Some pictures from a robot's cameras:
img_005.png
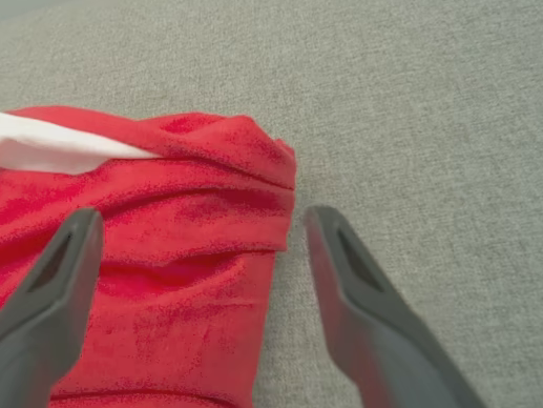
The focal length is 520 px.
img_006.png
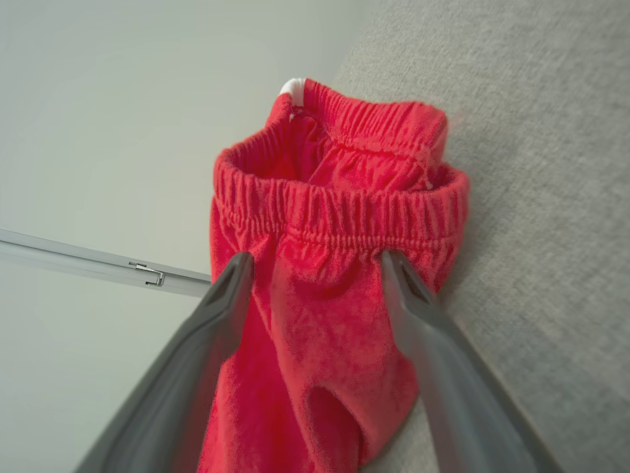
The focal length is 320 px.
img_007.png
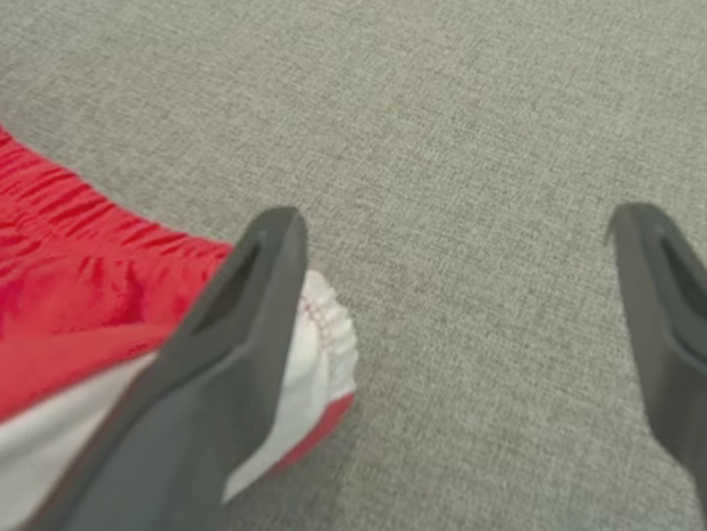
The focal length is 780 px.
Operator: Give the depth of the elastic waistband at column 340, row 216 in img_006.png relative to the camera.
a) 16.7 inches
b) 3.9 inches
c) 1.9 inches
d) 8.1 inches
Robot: b
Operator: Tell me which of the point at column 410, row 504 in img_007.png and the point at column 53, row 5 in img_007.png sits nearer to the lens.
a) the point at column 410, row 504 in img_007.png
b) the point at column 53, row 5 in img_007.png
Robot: a
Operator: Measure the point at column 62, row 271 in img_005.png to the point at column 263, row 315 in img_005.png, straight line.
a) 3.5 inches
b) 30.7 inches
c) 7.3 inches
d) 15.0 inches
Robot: a
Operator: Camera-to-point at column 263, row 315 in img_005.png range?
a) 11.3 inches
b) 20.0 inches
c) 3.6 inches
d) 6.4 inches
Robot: d
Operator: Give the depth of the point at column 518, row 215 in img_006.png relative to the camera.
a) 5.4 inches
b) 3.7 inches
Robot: b
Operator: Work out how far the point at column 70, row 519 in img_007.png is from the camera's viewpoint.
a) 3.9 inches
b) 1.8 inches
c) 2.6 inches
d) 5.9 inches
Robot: c
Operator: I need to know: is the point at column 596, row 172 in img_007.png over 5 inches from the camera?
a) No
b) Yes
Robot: b
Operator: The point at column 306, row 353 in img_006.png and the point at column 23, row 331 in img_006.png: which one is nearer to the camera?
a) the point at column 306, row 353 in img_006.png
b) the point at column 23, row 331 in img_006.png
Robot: a
